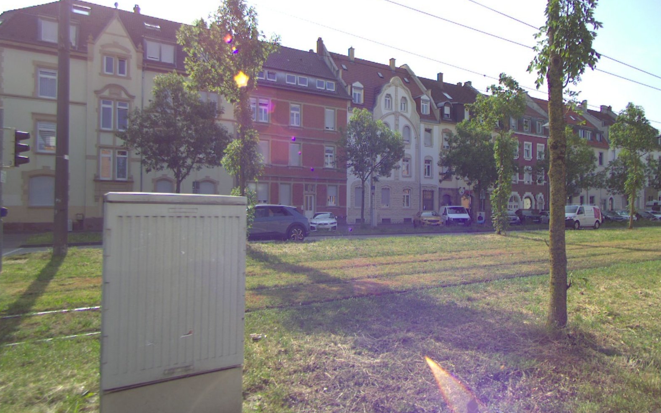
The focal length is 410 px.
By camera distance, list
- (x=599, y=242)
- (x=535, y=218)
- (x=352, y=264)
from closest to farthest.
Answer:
(x=352, y=264) → (x=599, y=242) → (x=535, y=218)

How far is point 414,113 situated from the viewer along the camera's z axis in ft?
146

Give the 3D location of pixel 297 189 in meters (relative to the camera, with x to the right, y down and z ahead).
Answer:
(-2.99, -1.48, 37.81)

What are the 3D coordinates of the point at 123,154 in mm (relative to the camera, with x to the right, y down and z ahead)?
(-15380, -3725, 30691)

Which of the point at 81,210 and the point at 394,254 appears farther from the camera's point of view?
the point at 81,210

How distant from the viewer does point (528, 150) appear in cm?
5494

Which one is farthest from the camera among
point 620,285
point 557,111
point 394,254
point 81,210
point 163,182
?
point 163,182

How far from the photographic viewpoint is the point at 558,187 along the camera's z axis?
425cm

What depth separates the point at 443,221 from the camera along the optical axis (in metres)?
30.5

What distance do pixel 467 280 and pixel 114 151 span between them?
29354 millimetres

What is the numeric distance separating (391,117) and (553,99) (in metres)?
39.9

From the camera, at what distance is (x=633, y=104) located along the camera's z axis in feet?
85.4

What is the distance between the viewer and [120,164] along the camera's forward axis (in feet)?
100

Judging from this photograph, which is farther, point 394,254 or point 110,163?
point 110,163

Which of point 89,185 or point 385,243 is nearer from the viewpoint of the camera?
point 385,243

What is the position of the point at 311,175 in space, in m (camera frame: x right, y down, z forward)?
(-1.78, -2.77, 38.48)

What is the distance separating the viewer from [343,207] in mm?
40375

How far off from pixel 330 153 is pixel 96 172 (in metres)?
19.6

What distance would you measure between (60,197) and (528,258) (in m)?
13.3

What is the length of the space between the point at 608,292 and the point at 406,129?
38.9m

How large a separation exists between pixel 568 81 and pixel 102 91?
106 feet

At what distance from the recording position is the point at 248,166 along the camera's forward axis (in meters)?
13.6

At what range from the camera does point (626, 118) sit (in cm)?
2667
